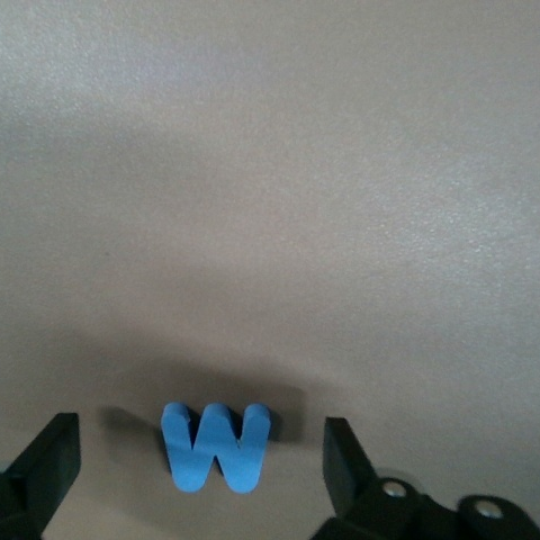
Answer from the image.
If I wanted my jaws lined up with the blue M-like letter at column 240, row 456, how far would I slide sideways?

Looks like 14 millimetres to the right.

